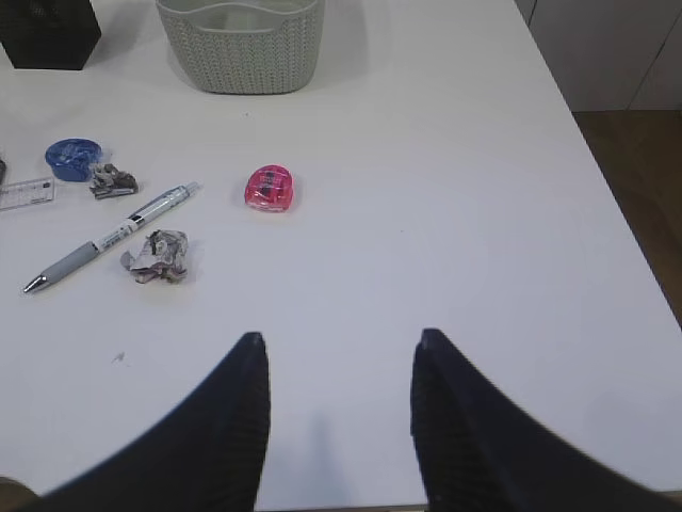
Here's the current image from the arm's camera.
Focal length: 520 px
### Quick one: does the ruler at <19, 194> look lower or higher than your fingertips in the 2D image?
higher

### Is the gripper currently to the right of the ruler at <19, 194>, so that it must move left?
yes

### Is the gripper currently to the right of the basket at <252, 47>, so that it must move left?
yes

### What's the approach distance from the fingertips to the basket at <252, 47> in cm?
40.4 cm

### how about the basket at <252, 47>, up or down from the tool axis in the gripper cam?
up

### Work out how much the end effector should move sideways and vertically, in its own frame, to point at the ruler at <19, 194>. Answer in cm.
25.3 cm left, 7.4 cm down

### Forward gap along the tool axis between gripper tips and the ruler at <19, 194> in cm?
31.3 cm

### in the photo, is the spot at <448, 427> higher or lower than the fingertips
lower

